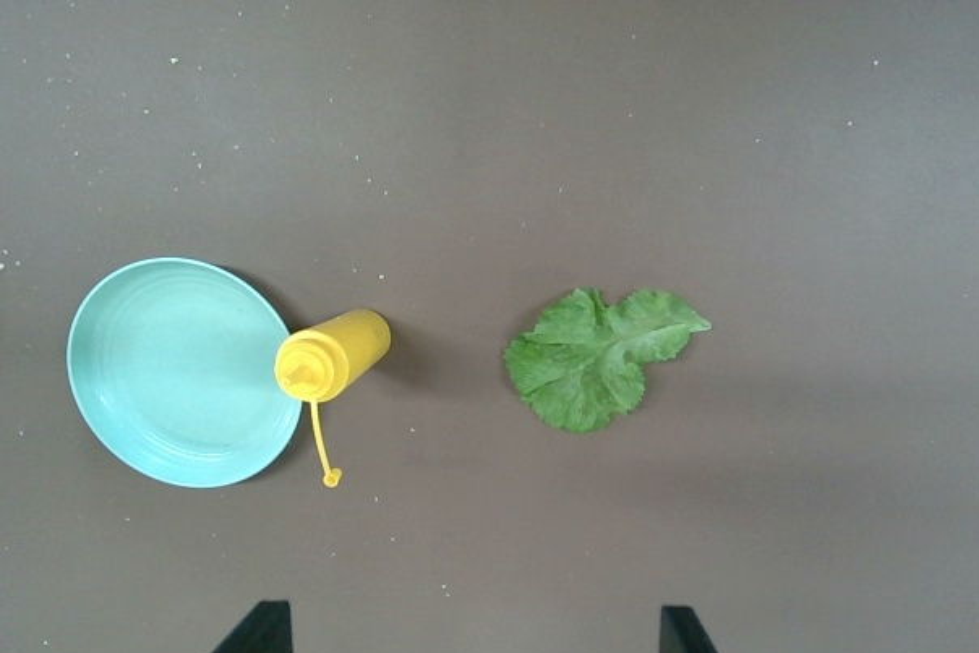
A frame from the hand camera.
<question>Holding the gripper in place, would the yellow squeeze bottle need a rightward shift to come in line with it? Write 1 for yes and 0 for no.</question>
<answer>1</answer>
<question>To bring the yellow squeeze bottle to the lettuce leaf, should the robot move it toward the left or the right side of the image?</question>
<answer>right</answer>
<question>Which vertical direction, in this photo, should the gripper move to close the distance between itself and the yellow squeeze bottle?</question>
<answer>up</answer>
